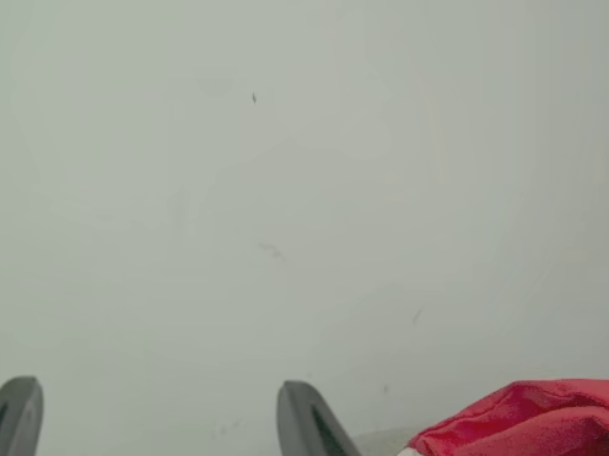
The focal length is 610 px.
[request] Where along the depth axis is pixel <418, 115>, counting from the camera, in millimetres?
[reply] 668 mm
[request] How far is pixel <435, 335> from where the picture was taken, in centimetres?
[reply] 72.2 cm
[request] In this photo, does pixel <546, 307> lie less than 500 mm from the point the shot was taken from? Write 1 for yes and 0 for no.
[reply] 0
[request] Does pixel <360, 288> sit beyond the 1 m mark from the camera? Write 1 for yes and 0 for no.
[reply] 0
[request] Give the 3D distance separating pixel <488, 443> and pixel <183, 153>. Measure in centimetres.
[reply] 43.6 cm
